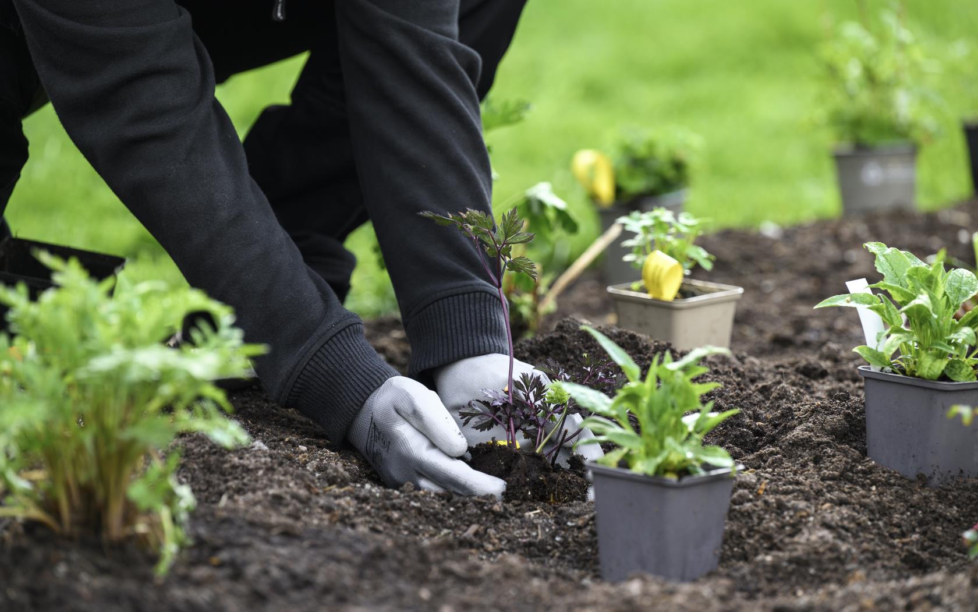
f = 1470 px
The estimated depth of the gray gardening glove at (497,377) from the camera is one hundred eighteen centimetres.
The white pot tag at (867,316) sits one hundred fourteen centimetres from the camera.
The estimated depth of the ribbed knit cuff at (339,380) from the camera is one hundred sixteen centimetres.
The scene depth at the green sprout at (656,414) is ninety-seven centimetres.
The wooden stick in soil at (582,263) sits one hundred fifty-eight centimetres from the camera.
